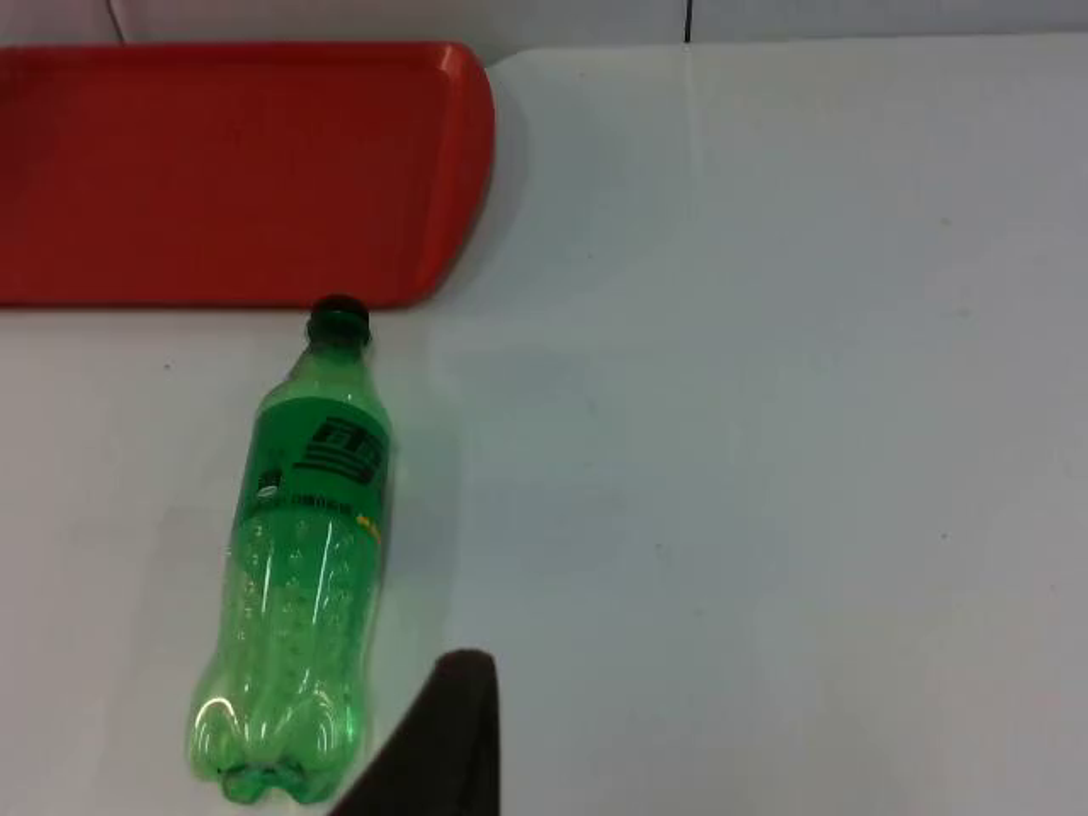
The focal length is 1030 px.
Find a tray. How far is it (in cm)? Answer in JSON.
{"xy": [289, 174], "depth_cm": 64.8}
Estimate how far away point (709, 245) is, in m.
0.600
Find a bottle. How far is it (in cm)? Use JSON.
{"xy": [277, 718], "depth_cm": 37.7}
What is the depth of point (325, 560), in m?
0.408
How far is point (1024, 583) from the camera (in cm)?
45.0
